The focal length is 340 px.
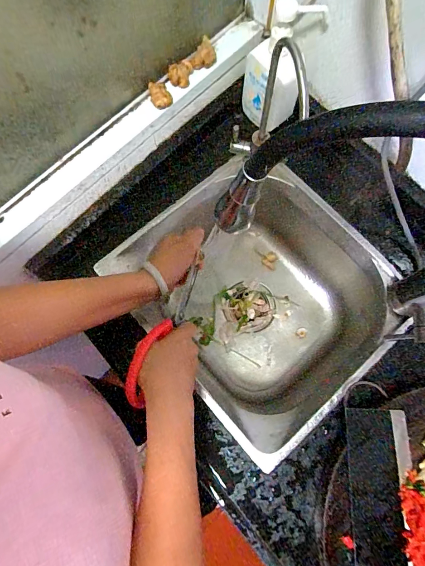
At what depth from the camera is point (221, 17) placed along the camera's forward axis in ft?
1.750

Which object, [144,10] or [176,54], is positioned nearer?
[144,10]

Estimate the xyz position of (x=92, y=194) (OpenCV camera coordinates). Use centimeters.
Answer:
(-18.2, -13.4, 51.9)

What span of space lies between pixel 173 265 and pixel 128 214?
0.491 ft

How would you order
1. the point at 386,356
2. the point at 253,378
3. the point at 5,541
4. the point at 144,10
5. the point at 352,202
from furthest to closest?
1. the point at 253,378
2. the point at 352,202
3. the point at 386,356
4. the point at 144,10
5. the point at 5,541

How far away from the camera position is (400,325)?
0.536 metres

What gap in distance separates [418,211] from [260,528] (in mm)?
526

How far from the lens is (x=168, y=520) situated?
0.999 ft

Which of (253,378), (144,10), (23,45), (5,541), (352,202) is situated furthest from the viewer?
(253,378)

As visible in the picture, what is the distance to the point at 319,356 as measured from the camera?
67.5 centimetres

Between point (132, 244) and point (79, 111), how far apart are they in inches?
7.98

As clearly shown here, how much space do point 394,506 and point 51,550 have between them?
0.409m

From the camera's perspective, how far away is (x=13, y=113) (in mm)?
388

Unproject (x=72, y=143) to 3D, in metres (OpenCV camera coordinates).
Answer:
(-0.195, -0.194, 0.478)

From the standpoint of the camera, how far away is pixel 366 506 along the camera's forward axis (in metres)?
0.431

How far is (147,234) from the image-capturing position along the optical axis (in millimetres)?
570

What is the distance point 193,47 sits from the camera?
20.74 inches

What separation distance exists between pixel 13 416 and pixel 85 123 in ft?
1.302

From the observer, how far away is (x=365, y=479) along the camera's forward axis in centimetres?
44.4

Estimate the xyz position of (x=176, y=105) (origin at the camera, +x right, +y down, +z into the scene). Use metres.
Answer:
(-0.054, -0.272, 0.525)

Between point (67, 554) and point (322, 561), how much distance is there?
1.228 ft

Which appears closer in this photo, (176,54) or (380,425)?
(380,425)

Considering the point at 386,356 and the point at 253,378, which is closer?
the point at 386,356
